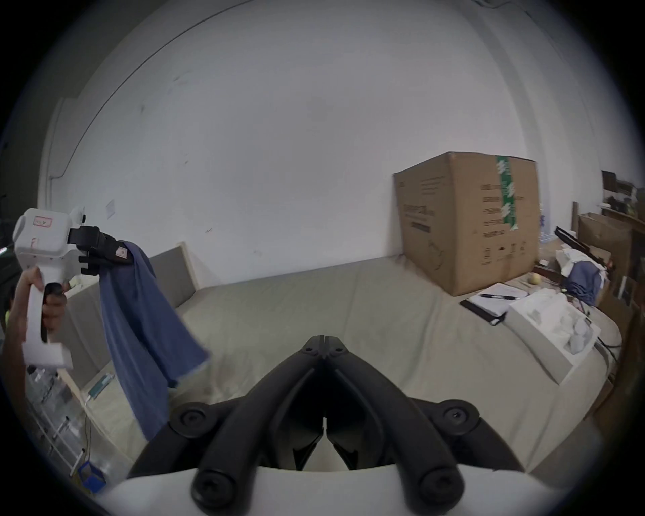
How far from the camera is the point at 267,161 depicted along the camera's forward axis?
3.442 ft

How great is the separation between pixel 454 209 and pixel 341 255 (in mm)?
760

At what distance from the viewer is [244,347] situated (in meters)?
0.55

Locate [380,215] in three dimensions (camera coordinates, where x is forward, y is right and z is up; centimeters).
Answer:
(111.1, 35.6, 25.8)

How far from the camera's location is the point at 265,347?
0.53 m

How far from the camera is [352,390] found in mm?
64

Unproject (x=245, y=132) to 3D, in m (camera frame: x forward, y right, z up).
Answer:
(0.994, -0.492, 0.804)

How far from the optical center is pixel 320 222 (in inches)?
44.91

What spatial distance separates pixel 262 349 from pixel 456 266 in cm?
69.0

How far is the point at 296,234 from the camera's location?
116.7 cm

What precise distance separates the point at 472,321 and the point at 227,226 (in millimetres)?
1362

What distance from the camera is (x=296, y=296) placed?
84.8 cm

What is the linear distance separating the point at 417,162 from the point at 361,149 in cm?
36.0

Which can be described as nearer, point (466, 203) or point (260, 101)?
point (466, 203)

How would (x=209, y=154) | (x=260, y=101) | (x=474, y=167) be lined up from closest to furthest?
(x=474, y=167), (x=260, y=101), (x=209, y=154)

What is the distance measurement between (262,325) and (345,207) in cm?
79.7

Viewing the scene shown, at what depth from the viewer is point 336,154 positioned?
1023mm

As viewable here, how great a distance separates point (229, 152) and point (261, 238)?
2.052ft

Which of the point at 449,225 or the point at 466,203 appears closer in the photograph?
the point at 466,203

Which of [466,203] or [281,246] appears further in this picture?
[281,246]

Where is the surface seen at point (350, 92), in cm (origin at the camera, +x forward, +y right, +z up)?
(89.0, 17.9, 103.2)

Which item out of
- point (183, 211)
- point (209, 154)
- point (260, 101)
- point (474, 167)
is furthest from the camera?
point (183, 211)

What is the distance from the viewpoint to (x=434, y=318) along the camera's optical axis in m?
0.50
